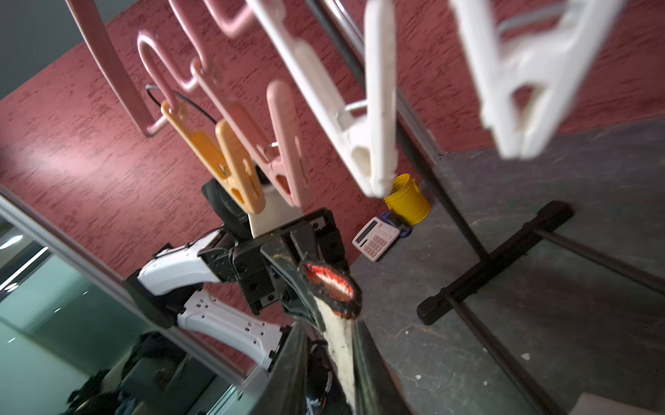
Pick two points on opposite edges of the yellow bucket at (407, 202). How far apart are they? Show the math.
True size ≈ 9.7 cm
Edges: (391, 210), (420, 192)
Size in pixels = √((420 - 391)² + (210 - 192)²) = 34 px
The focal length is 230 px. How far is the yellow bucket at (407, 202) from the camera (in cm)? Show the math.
Distance from the camera = focal length × true size / size in pixels = 230 × 9.7 / 34 = 65.6 cm
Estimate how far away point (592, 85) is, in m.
0.468
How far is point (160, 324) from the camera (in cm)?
43.4
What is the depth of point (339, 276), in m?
0.129
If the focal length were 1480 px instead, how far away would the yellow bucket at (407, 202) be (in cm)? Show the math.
Distance from the camera = focal length × true size / size in pixels = 1480 × 9.7 / 34 = 422.2 cm
